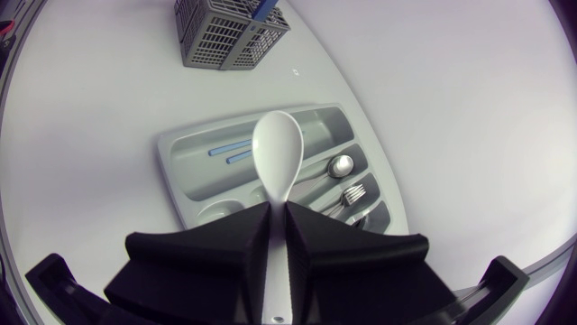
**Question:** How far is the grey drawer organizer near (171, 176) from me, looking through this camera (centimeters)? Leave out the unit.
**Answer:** 18.9

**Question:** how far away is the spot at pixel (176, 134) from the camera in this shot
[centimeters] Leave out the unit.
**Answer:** 20.7

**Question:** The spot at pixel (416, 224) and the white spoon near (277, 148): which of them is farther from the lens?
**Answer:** spot at pixel (416, 224)

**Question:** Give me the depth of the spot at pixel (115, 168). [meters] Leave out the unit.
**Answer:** 0.177

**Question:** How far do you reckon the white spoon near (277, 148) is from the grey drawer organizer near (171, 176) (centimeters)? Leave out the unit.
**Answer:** 14.1

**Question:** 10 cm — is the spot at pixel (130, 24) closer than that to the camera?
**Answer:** no

